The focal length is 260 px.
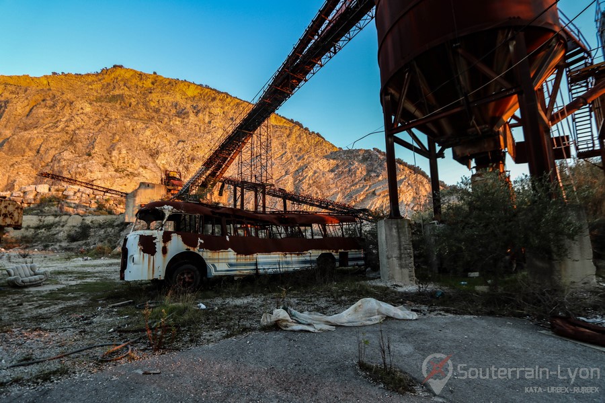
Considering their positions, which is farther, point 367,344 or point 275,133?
point 275,133

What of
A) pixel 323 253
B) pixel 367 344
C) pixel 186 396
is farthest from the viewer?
pixel 323 253

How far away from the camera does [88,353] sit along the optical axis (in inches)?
145

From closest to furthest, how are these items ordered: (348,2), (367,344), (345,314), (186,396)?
(186,396) → (367,344) → (345,314) → (348,2)

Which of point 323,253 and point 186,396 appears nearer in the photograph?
point 186,396

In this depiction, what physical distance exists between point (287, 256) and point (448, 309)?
5981 millimetres

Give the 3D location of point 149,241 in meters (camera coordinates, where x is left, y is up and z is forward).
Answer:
(4.38, -1.14, 7.52)

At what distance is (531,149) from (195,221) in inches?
393

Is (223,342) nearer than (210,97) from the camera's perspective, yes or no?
Yes

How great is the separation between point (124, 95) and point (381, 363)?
2772 inches

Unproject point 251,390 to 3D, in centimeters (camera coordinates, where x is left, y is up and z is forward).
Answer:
(52, -190, 264)

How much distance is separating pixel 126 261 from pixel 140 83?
7588 cm

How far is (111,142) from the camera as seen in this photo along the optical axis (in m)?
43.4

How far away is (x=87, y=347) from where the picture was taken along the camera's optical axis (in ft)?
12.6

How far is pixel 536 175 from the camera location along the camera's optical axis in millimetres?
6734

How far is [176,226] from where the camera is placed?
8.52m

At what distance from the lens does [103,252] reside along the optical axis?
75.5 ft

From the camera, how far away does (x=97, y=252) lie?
22844 millimetres

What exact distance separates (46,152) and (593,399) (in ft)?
185

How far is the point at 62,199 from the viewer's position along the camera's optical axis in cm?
3334

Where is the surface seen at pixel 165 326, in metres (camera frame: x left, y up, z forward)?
(2.46, -2.26, 4.73)

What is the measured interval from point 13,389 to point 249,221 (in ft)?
25.0

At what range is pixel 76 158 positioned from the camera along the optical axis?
129 feet
